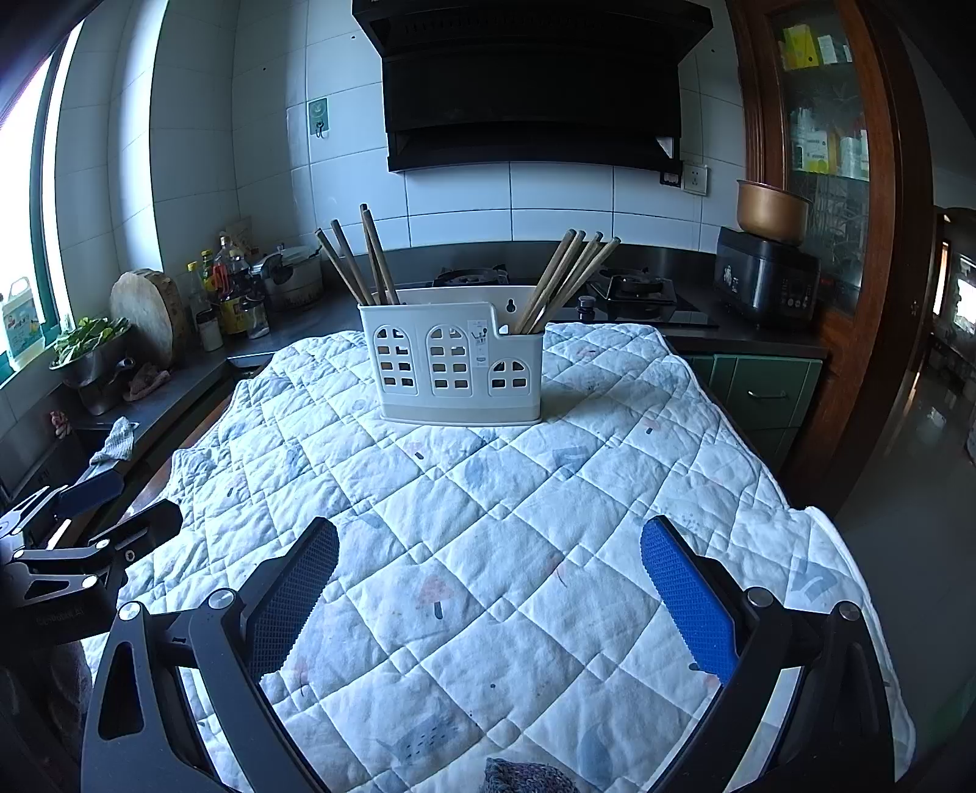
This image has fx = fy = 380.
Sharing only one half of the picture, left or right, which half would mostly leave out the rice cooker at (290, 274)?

right

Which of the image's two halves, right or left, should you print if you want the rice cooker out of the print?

right

